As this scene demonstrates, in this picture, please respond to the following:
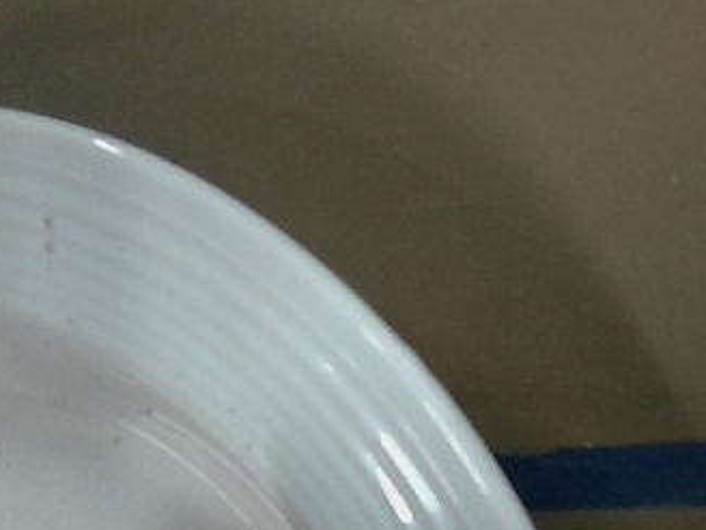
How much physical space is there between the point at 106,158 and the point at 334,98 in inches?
1.57

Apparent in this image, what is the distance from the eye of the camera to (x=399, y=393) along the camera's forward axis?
0.125 metres

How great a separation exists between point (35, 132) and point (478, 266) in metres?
0.067

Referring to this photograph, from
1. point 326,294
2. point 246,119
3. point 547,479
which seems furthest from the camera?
point 246,119

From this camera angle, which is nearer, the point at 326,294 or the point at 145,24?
the point at 326,294

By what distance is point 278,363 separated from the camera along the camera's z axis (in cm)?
13.4

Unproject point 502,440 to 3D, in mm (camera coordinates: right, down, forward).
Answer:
(23, 27, 153)

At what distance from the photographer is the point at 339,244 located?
16.4cm

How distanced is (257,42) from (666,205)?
7.2 cm

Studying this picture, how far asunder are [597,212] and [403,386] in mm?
44

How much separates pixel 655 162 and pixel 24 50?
0.114m

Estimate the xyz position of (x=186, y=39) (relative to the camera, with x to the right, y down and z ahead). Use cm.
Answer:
(-2.8, -3.8, 17.5)

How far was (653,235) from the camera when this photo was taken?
144mm

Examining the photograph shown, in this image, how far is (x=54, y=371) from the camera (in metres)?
0.160

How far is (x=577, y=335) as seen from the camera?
0.148m

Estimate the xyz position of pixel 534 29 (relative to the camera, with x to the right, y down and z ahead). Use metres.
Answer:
(0.027, -0.035, 0.151)

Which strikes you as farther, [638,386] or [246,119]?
[246,119]

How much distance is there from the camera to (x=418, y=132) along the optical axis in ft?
0.519

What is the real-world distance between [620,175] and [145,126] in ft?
0.270

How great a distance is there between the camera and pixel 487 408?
0.504 ft

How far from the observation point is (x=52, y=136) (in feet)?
0.475

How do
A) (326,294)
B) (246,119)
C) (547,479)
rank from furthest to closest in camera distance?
(246,119), (547,479), (326,294)
